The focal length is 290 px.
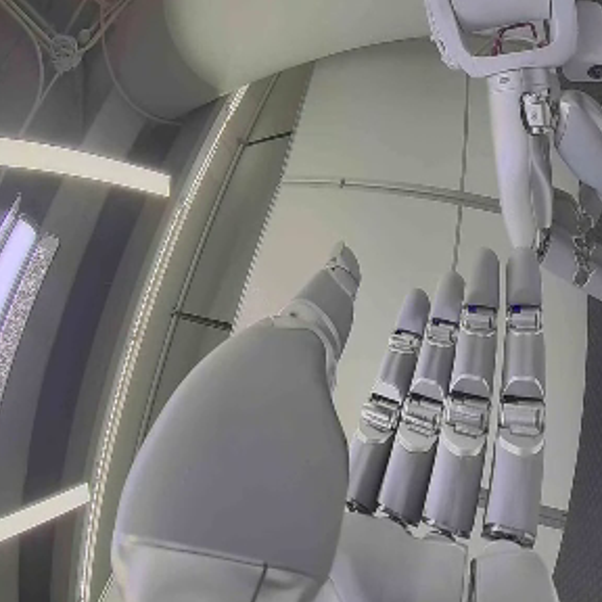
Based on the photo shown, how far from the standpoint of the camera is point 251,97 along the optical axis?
6.903 ft

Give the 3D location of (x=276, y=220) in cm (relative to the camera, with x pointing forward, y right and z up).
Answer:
(138.9, -11.9, 32.0)

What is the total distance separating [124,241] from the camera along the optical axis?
1.614 meters

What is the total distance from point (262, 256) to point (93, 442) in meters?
1.315

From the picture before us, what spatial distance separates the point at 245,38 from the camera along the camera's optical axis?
4.358ft

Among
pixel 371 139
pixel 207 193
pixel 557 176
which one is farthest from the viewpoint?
pixel 207 193

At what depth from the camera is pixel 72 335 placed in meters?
1.369

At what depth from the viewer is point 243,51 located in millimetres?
1400

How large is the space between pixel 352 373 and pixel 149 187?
132.0 centimetres

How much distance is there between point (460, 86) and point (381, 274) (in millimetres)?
914

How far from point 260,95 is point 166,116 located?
793 millimetres

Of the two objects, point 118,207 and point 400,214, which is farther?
point 118,207

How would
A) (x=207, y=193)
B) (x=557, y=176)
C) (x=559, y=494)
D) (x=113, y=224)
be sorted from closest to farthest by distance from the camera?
(x=559, y=494) → (x=557, y=176) → (x=113, y=224) → (x=207, y=193)

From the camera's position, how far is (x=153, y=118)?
1737mm

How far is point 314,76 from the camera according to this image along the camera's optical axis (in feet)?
5.179

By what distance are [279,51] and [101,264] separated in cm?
142.8

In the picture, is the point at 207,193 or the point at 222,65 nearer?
the point at 222,65

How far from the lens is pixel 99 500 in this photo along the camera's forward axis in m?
1.310

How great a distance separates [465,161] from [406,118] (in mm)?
345

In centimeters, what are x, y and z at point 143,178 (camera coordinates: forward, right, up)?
(139.1, -86.0, 55.4)

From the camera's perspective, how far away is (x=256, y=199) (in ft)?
5.938

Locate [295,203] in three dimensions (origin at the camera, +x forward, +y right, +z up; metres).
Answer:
(1.367, -0.028, 0.381)

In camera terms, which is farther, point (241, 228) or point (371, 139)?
point (241, 228)
